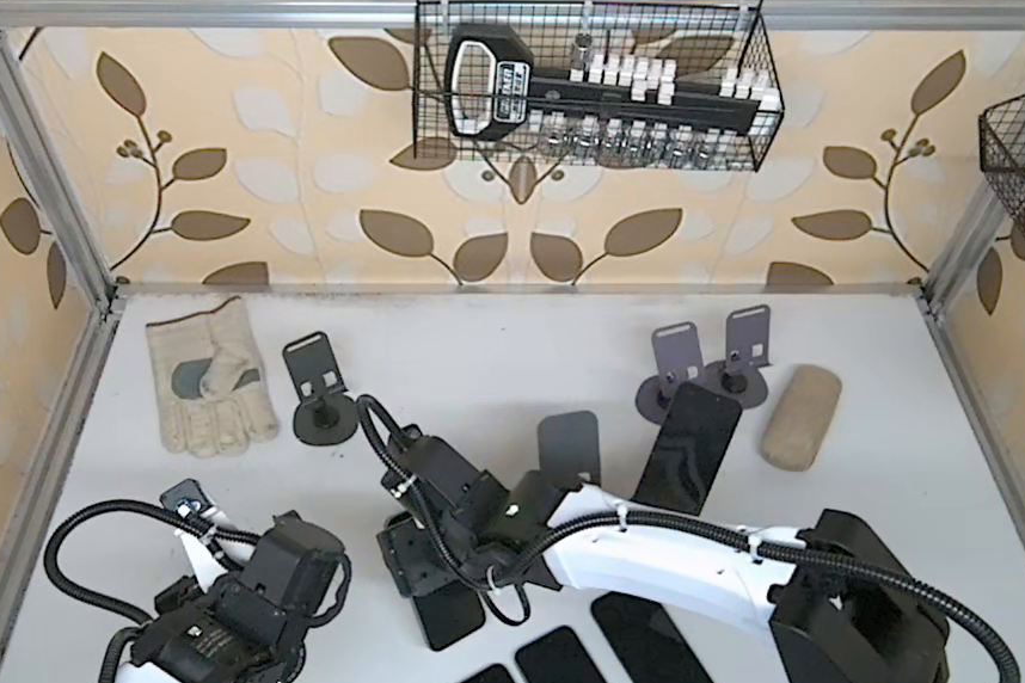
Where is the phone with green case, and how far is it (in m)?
(558, 668), 0.889 m
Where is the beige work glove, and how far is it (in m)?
(207, 368), 1.125 m
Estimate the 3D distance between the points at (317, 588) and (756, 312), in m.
0.647
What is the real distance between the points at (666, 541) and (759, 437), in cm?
54.0
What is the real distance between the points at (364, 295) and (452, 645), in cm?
52.9
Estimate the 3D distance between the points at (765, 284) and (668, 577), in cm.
81.1
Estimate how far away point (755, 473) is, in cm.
105.2
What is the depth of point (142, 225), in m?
1.194
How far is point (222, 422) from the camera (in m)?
1.069
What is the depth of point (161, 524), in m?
0.699
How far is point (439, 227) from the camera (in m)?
1.185
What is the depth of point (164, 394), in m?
1.108
